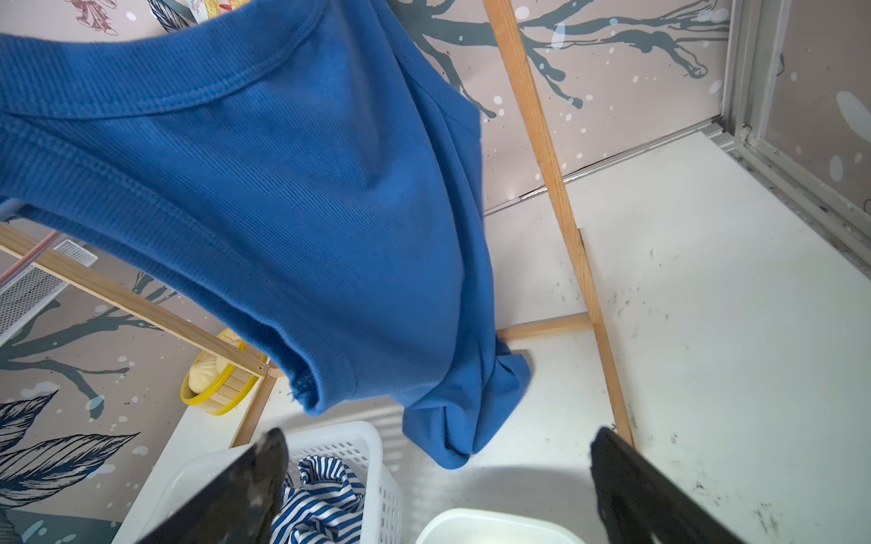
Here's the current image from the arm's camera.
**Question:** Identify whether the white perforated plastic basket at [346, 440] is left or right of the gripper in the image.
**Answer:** Left.

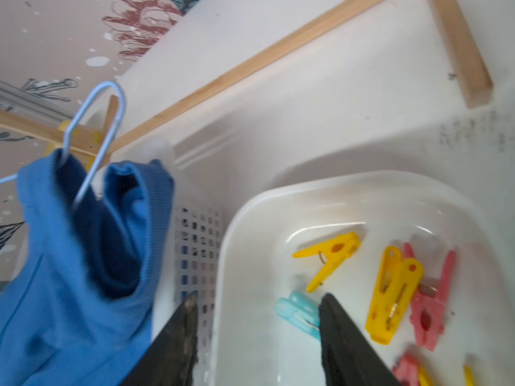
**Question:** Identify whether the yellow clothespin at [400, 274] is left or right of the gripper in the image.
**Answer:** Right.

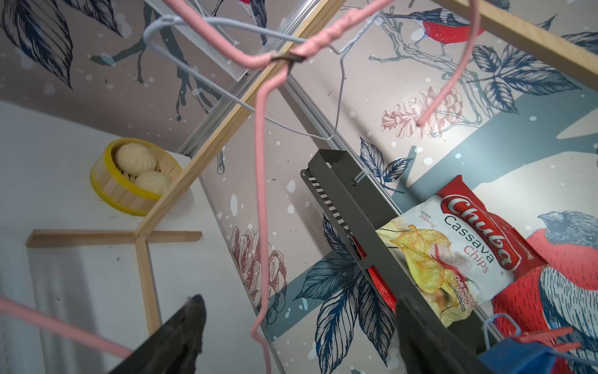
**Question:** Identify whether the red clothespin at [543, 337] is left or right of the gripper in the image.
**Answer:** Right.

